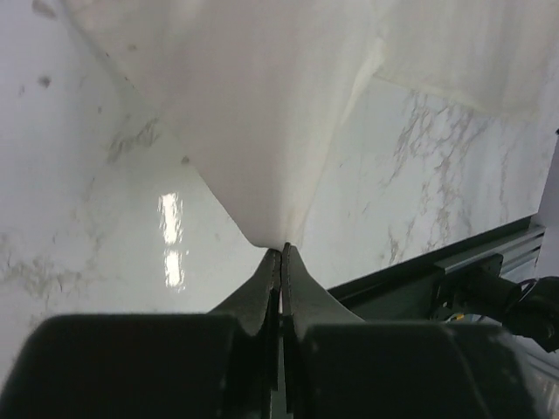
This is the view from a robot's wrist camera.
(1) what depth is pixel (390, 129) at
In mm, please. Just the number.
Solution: 337
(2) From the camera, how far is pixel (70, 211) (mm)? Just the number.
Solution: 195
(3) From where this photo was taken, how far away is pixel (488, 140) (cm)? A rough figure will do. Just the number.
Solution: 46
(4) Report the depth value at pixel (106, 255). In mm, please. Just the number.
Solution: 213
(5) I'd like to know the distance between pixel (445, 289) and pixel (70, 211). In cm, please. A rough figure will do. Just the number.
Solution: 47
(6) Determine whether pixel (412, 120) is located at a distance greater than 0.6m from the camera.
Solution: no
